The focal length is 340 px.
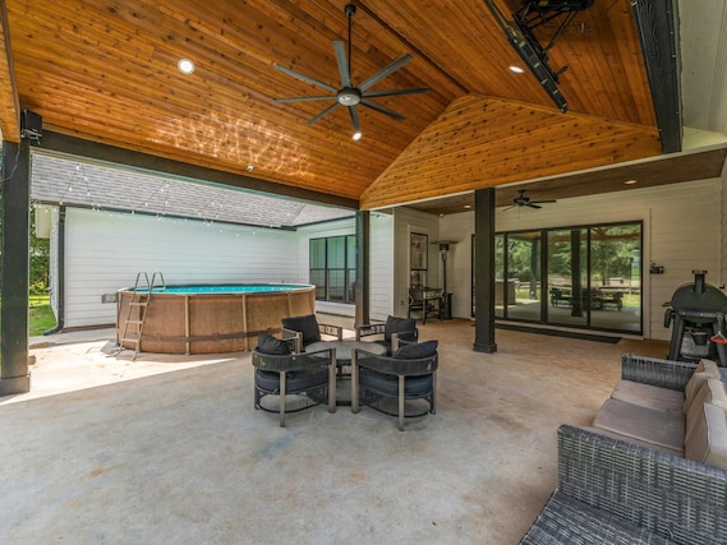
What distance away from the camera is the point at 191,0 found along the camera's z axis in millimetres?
3465

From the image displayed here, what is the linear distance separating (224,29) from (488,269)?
5.32 meters

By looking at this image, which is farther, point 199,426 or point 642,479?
point 199,426

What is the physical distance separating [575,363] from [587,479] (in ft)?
14.3

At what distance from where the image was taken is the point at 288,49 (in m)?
4.34

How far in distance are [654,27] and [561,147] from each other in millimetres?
3576

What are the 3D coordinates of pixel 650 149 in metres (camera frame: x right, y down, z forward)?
(3.73, -1.60, 4.72)

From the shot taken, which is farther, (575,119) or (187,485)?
(575,119)

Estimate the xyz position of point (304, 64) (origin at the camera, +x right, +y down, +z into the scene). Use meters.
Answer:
(-0.81, -2.82, 4.62)

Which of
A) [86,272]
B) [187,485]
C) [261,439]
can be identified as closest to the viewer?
[187,485]

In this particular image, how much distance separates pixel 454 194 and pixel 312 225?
6.21m

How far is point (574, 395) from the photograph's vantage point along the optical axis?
426 centimetres

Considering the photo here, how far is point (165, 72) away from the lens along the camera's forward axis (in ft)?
13.4

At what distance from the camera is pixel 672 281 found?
7.32m

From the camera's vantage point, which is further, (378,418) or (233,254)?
(233,254)

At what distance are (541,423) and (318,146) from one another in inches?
207

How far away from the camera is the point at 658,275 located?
7.45 metres

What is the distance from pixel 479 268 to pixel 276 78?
455cm

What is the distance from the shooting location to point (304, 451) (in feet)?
9.27

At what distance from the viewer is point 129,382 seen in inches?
173

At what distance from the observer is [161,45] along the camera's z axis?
3.80 metres

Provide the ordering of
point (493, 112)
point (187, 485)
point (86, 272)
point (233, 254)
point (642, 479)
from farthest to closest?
point (233, 254)
point (86, 272)
point (493, 112)
point (187, 485)
point (642, 479)

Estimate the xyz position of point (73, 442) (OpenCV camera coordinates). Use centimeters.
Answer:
(-254, 148, 286)
